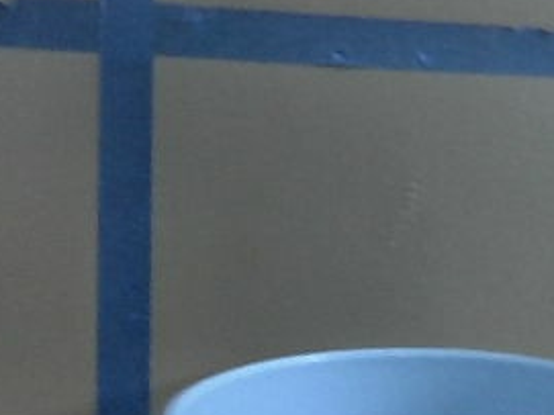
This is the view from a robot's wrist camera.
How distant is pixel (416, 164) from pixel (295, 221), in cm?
2.6

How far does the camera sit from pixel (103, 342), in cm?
17.5

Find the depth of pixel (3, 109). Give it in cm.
17.3

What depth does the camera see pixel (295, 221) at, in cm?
18.1

